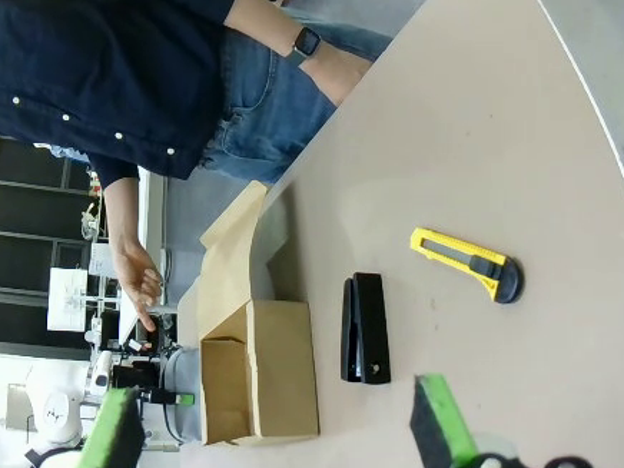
> Relative to the black stapler at (364, 338), where is the box at (256, 341) along the camera's left/right, up/down and forward/back axes? [centimetres] Use signs: + is right and up and forward.
(-11.1, -2.5, 12.5)
> Is the 2 cm finger gap wide enough to fit the black stapler?
No
